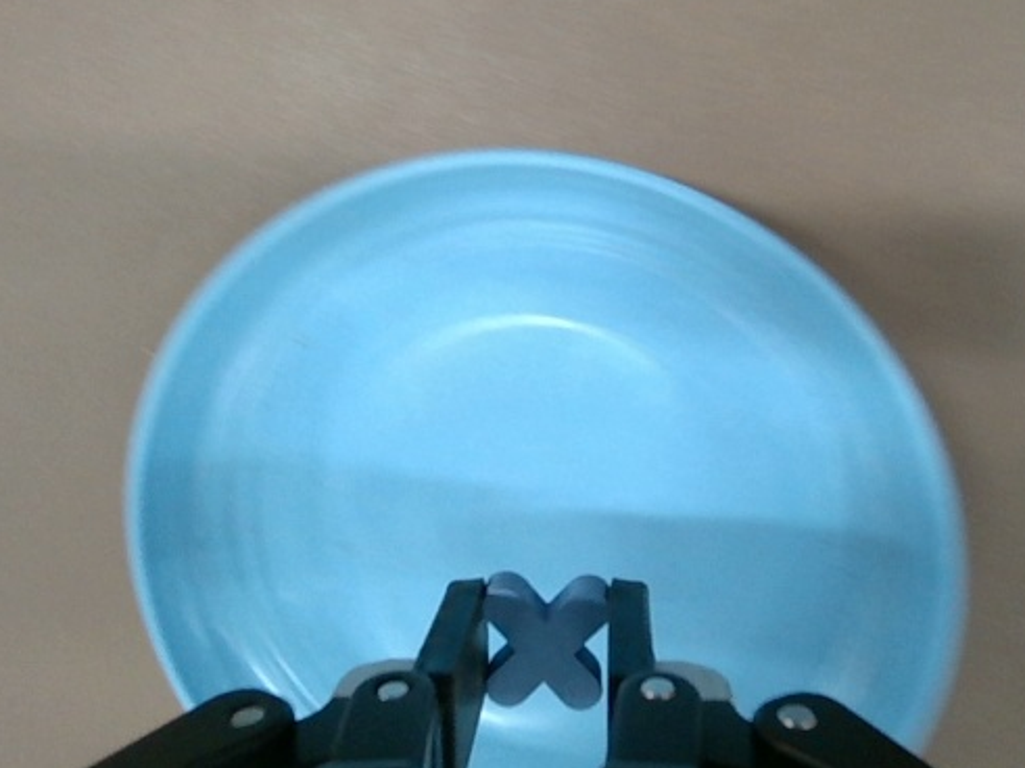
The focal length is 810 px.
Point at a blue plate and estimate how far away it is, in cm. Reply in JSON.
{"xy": [550, 366], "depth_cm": 20.1}
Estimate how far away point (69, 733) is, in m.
0.252
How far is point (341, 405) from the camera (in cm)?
21.0
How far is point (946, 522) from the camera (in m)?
0.172
